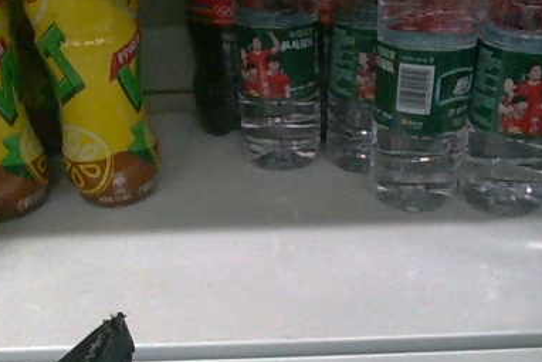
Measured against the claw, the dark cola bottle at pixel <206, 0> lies left.
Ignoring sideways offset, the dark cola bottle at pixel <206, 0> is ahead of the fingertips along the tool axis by 40 cm.
